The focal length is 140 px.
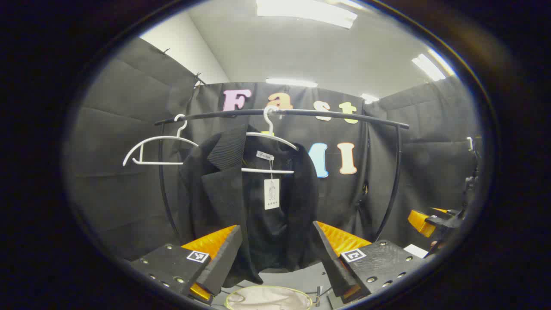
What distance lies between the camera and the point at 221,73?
8.628ft

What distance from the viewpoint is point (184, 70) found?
90.8cm

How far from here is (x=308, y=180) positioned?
1.200 ft

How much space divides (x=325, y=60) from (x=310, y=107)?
1996 millimetres

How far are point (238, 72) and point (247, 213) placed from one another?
374.9 centimetres

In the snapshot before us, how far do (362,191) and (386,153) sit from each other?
0.436 meters

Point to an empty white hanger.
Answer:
(156, 151)

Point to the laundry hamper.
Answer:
(269,289)

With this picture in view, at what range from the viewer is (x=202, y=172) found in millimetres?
222

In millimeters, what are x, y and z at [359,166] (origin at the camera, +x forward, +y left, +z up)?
(1066, -757, -106)

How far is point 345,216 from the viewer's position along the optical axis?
1028 mm

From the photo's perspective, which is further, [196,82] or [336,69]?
[336,69]

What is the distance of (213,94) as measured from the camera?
122.5 centimetres

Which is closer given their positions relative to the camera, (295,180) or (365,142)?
(295,180)

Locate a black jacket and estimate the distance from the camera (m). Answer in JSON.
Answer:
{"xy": [254, 202], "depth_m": 0.317}

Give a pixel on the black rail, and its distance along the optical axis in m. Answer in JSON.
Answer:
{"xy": [301, 113], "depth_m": 0.347}

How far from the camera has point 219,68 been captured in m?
2.441

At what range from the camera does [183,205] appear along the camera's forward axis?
0.677 feet

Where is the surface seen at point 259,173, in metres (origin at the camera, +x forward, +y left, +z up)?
(0.331, 0.037, -0.047)

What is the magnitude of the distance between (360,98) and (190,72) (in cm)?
190.6

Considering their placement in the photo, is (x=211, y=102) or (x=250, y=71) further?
(x=250, y=71)
